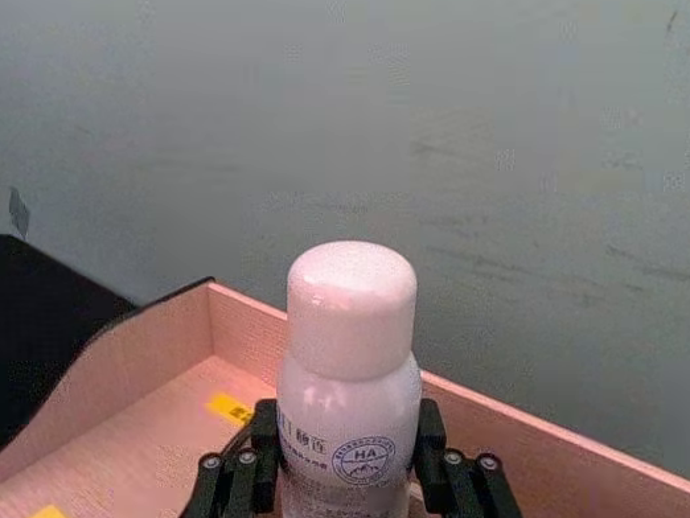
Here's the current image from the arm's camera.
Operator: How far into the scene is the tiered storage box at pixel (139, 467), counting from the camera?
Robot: 257 millimeters
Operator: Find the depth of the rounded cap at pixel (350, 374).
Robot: 127 millimeters
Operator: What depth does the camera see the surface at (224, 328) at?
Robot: 328 millimeters
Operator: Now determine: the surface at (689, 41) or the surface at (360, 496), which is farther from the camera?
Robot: the surface at (689, 41)
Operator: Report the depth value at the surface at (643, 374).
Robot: 272 millimeters
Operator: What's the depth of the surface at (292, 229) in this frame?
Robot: 387 millimeters
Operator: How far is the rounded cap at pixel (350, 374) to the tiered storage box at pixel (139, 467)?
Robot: 185 millimeters
